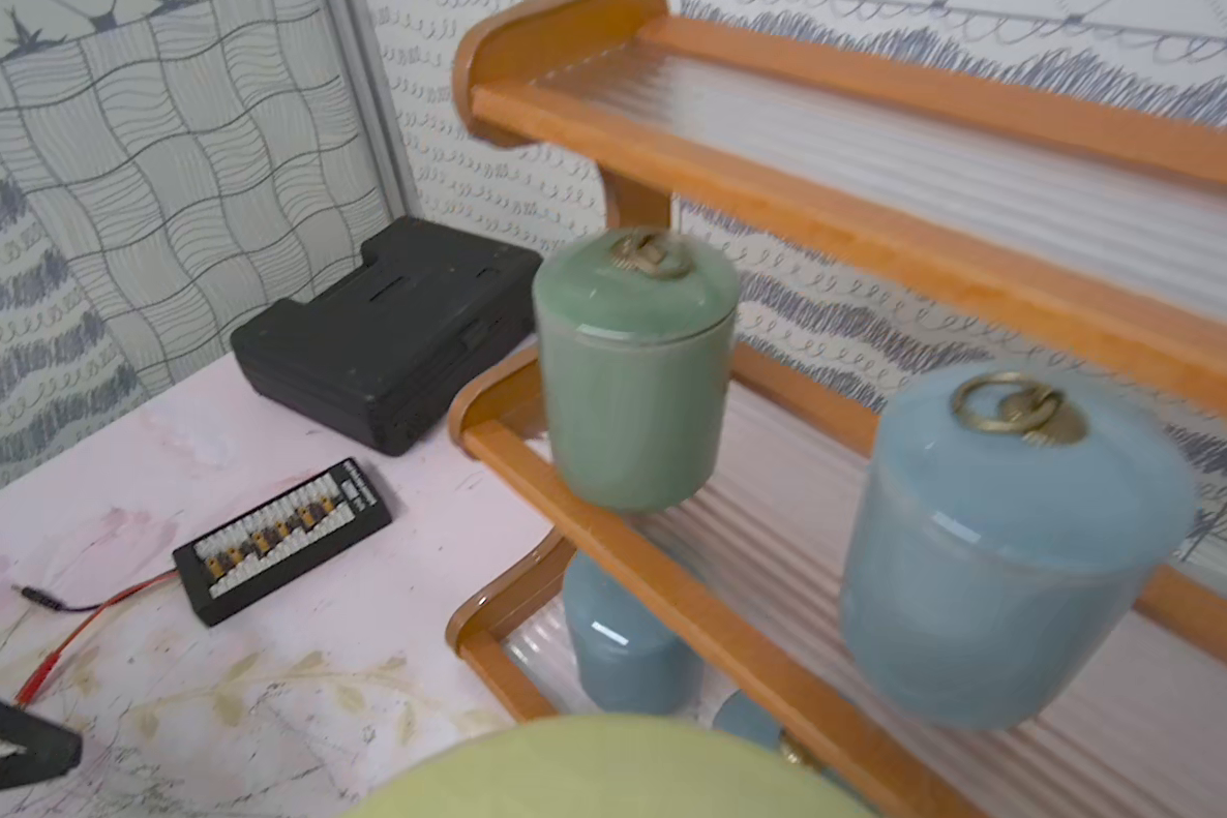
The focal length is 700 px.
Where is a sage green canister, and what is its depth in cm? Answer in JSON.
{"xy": [637, 293], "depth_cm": 24.9}
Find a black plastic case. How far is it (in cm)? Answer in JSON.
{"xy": [368, 357], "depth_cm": 55.8}
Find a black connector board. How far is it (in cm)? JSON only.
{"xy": [312, 520], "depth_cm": 51.2}
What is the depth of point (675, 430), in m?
0.274
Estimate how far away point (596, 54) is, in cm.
28.7
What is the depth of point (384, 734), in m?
0.418
